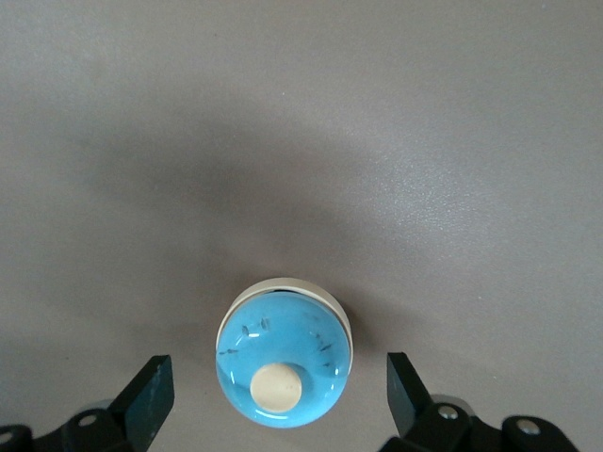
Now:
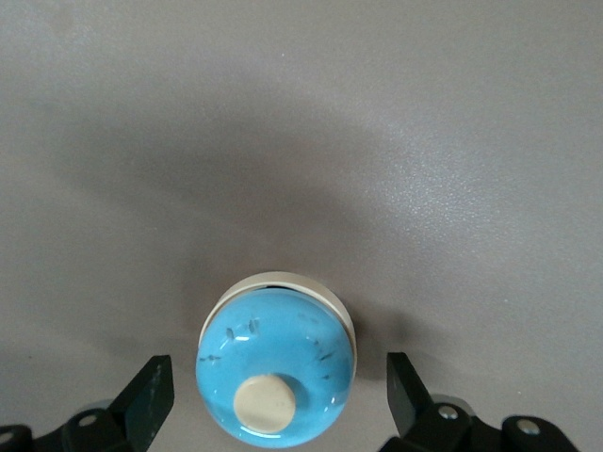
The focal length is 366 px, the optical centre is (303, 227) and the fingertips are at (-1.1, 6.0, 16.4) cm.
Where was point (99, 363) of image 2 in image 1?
[124, 355]
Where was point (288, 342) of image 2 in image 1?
[294, 337]
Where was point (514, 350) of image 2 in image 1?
[489, 340]
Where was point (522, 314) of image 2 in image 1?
[494, 308]
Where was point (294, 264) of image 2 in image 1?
[296, 269]
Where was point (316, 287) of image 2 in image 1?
[316, 290]
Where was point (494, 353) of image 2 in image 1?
[471, 343]
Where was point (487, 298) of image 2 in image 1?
[463, 296]
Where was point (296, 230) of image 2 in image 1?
[298, 240]
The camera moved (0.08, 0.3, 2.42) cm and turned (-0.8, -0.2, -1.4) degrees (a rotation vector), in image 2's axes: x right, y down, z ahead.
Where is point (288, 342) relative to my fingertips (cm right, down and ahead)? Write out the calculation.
Same point in image 1: (294, 337)
Lens distortion: small
Without the rotation = (294, 337) rotated by (0.8, 0.2, 1.4) degrees = (293, 331)
Disparity in y = 331 - 342 = -11 px
Pixels from centre = 331 - 227 = 104 px
Depth = (focal length * move down - pixels from centre * move ahead) / disparity = (366 * 0.3 - 104 * 2.42) / (-11) = (109.8 - 251.68) / (-11) = -141.88 / (-11) = 12.9 cm
Right of the camera = (x - centre x) * depth / focal length = (288 - 303) * 12.9 / 366 = -0.5 cm
Down from the camera = (y - centre y) * depth / focal length = (342 - 227) * 12.9 / 366 = 4.1 cm
From the fingertips = (right, down, depth) - fingertips = (-0.5, 4.1, 12.9) - (-1.1, 6.0, 16.4) = (0.6, -1.9, -3.5) cm
Between the fingers? no
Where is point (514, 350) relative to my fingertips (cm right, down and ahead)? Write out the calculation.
Same point in image 1: (489, 340)
Lens distortion: small
Without the rotation = (489, 340) rotated by (0.8, 0.2, 1.4) degrees = (487, 339)
Disparity in x = 487 - 514 = -27 px
Pixels from centre = 487 - 303 = 184 px
Depth = (focal length * move right - pixels from centre * move ahead) / disparity = (366 * 0.08 - 184 * 2.42) / (-27) = (29.28 - 445.28) / (-27) = -416 / (-27) = 15.4 cm
Right of the camera ≈ 9.0 cm
Down from the camera ≈ 5.3 cm
From the fingertips = (right, down, depth) - fingertips = (9.0, 5.3, 15.4) - (-1.1, 6.0, 16.4) = (10.1, -0.7, -1.0) cm
Between the fingers? no
